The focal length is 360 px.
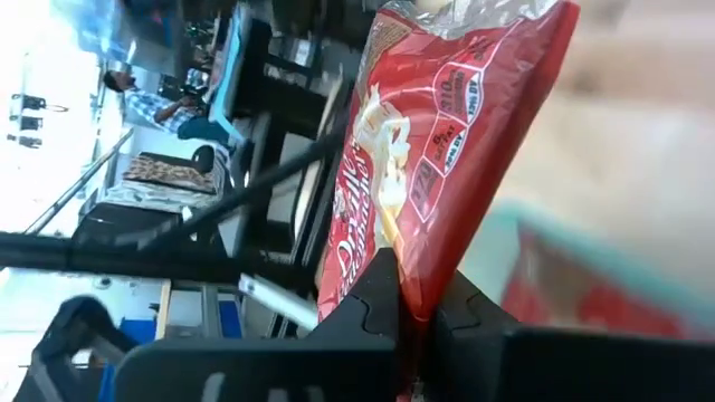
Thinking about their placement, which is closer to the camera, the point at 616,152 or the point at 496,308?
the point at 496,308

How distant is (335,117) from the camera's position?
0.515 meters

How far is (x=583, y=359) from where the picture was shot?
3.4 centimetres

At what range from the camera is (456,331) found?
0.061 metres

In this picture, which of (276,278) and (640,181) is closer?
(640,181)

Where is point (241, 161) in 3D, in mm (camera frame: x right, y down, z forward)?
(-265, -93, 811)

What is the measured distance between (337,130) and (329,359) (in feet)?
1.522

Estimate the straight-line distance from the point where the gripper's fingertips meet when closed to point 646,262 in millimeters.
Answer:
126

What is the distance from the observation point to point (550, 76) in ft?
0.225

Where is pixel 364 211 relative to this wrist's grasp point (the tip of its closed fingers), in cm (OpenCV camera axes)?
(-0.9, -1.5, 1.6)

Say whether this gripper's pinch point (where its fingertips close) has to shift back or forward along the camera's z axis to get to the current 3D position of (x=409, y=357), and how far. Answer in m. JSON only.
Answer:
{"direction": "back", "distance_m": 0.030}

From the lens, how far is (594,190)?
18.8cm

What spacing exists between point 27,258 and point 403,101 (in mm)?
478

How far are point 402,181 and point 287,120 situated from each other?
75.9cm

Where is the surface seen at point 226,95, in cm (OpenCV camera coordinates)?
(-29.7, -23.8, 80.1)

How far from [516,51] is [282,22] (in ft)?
1.391

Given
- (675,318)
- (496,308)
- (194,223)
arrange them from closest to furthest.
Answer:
(496,308) → (675,318) → (194,223)

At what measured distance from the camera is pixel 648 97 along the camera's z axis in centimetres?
17.2

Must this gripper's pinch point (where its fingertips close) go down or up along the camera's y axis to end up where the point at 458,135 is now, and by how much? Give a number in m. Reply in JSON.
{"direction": "up", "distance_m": 0.033}

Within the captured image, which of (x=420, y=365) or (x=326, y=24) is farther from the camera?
(x=326, y=24)

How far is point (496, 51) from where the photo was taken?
76 mm

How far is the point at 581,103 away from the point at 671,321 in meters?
0.123

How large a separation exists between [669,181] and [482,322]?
150mm

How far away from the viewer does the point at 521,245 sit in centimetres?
22.3

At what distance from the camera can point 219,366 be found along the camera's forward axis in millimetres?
34

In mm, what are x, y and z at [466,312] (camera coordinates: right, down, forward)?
(20, 20, 67)

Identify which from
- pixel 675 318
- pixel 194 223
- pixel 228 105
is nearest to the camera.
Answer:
pixel 675 318
